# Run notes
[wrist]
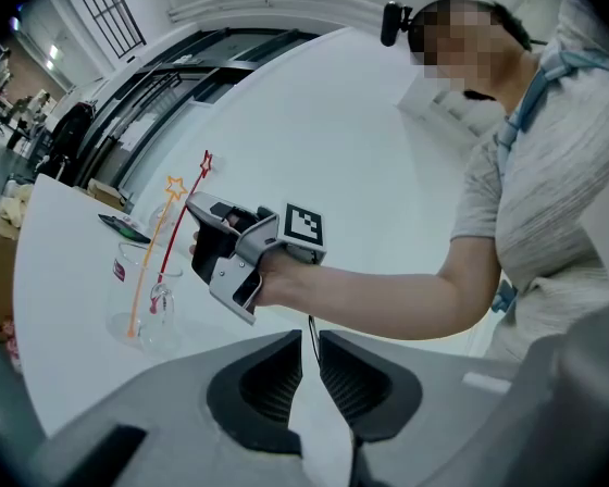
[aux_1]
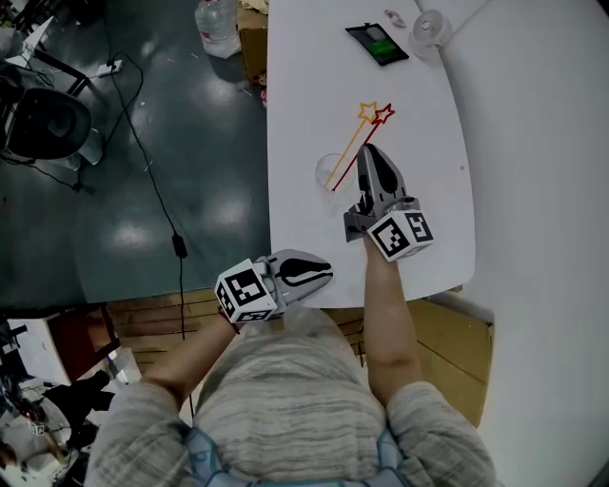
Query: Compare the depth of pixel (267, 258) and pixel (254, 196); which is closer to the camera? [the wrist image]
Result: I'd say pixel (267, 258).
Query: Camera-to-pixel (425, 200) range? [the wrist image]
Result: Roughly 858mm.
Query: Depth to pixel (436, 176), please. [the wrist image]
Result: Depth: 902mm.
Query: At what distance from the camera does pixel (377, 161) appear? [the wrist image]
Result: Close to 877mm.
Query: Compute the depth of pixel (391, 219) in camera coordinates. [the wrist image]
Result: Depth: 819mm.
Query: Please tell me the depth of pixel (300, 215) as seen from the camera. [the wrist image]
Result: About 204mm.
